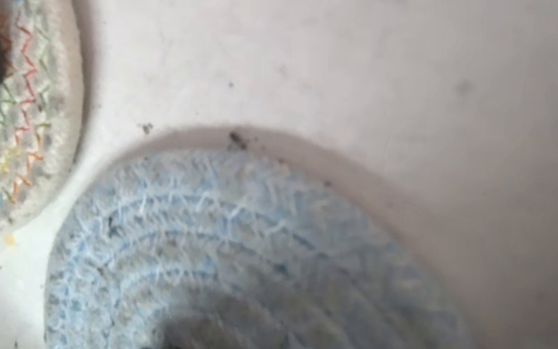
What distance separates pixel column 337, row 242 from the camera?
7.7 centimeters.
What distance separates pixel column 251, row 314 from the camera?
8.7 centimeters.
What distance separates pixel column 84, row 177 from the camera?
10.1 centimeters.
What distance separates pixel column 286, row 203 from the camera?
7.7 centimeters.
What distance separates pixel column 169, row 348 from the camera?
9.2 centimeters.
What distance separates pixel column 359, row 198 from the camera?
8.0 centimeters.
